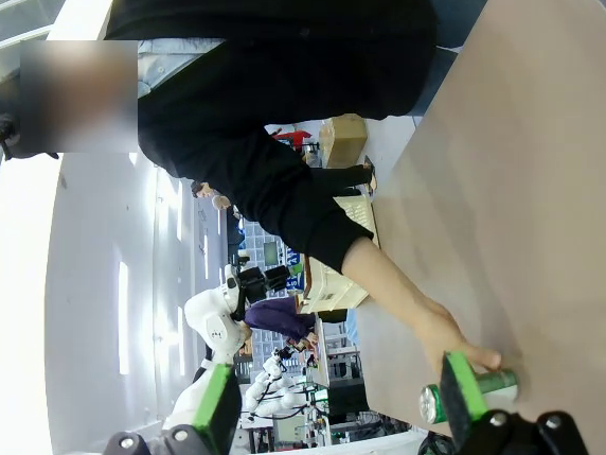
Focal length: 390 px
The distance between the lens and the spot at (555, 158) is thirty-six centimetres.
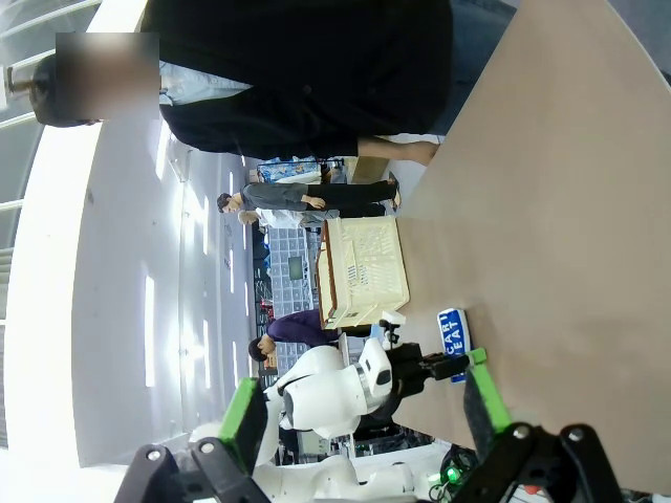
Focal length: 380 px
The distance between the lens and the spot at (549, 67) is thirty-seven centimetres.
